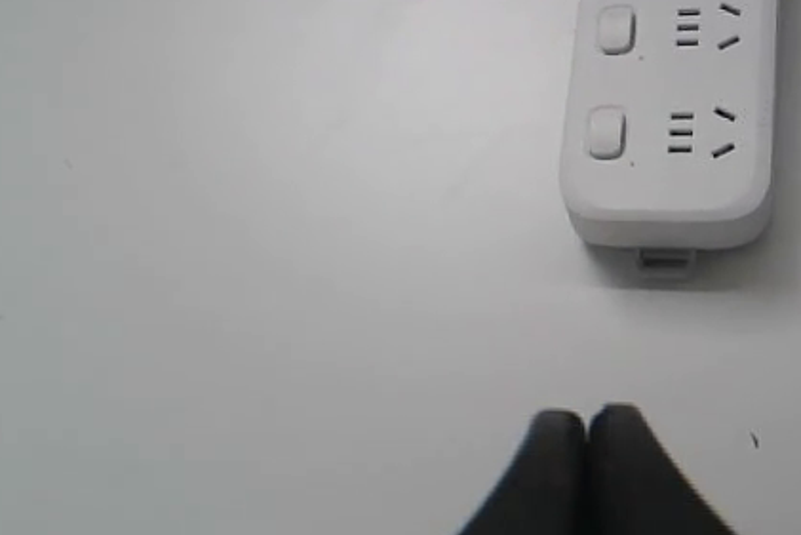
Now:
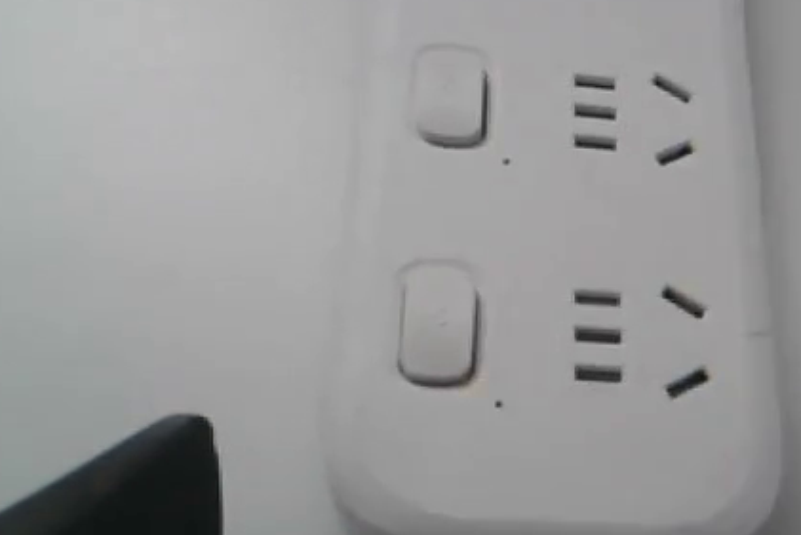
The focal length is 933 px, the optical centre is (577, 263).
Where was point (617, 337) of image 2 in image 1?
[691, 133]
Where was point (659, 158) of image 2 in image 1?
[719, 46]
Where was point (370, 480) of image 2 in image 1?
[576, 197]
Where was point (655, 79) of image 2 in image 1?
[722, 6]
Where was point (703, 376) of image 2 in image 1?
[732, 147]
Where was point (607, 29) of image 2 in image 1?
out of view
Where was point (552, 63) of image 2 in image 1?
[666, 6]
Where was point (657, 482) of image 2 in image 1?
[703, 193]
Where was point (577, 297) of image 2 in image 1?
[672, 116]
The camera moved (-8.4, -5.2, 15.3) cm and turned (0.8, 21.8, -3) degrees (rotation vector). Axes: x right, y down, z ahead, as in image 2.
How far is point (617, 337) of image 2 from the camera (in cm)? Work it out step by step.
Match in image 1: (691, 133)
Lens distortion: small
With the camera's turn undone = (691, 133) rotated by (-0.8, -21.8, 3) degrees = (337, 140)
Shift in x = 337 - 617 = -280 px
Pixels from centre = 337 - 577 = -240 px
Depth = (focal length × move right - pixels from centre × move ahead) / shift = (933 × (-8.4) - (-240) × 15.3) / (-280) = (-7837.2 - (-3672)) / (-280) = -4165.2 / (-280) = 14.9 cm
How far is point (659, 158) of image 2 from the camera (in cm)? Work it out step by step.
Match in image 1: (719, 46)
Lens distortion: small
With the camera's turn undone = (719, 46) rotated by (-0.8, -21.8, 3) degrees = (371, 55)
Shift in x = 371 - 659 = -288 px
Pixels from centre = 371 - 577 = -206 px
Depth = (focal length × move right - pixels from centre × move ahead) / shift = (933 × (-8.4) - (-206) × 15.3) / (-288) = (-7837.2 - (-3151.8)) / (-288) = -4685.4 / (-288) = 16.3 cm
